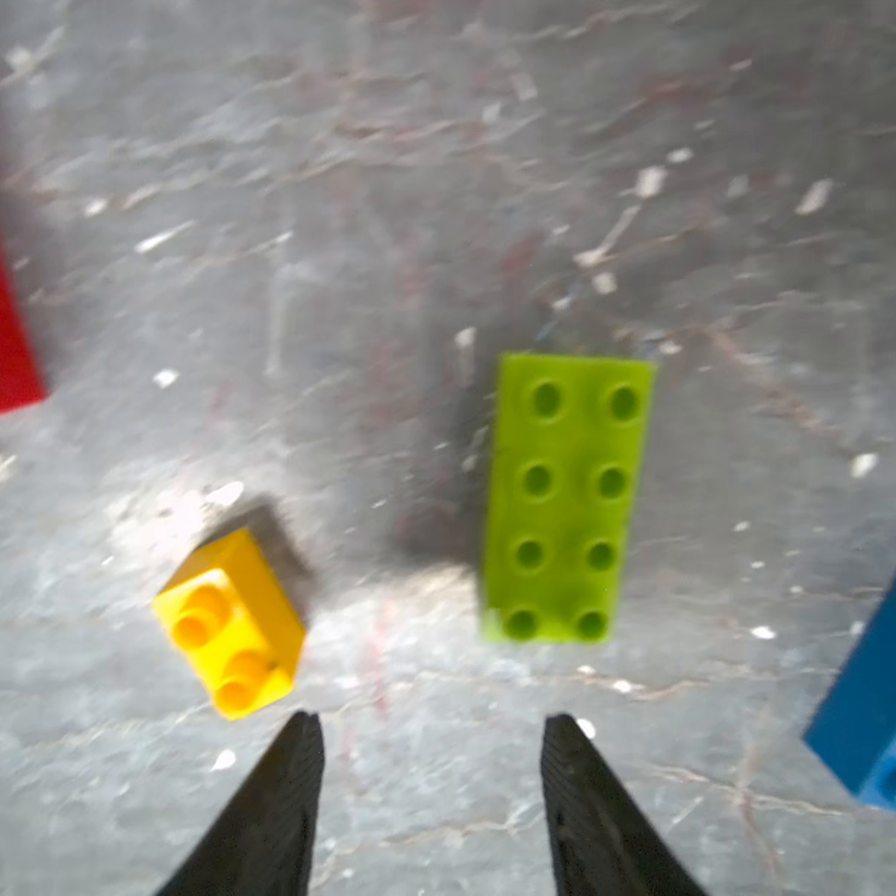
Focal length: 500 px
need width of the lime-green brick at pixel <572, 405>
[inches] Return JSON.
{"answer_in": 1.2}

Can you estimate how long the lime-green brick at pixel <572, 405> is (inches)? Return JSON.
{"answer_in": 2.4}

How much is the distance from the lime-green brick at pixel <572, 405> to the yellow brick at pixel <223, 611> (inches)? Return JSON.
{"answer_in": 3.2}

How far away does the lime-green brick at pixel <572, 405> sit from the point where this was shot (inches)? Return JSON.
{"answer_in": 4.1}

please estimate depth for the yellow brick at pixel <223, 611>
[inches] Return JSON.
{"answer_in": 4.1}

